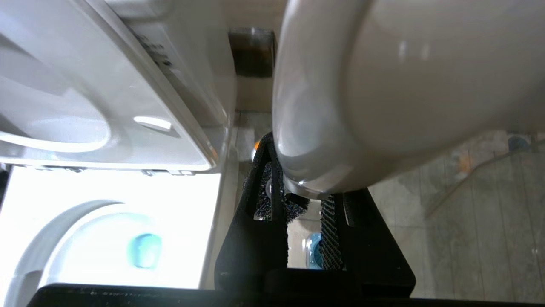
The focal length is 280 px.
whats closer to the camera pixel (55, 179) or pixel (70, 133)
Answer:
pixel (70, 133)
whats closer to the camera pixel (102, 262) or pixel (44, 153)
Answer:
pixel (44, 153)
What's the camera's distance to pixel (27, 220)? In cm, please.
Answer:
49.9
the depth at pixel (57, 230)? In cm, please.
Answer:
51.5
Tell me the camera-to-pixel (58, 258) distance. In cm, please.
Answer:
54.3
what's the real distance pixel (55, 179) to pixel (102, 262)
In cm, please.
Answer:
21.0
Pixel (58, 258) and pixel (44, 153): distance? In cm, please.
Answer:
24.0
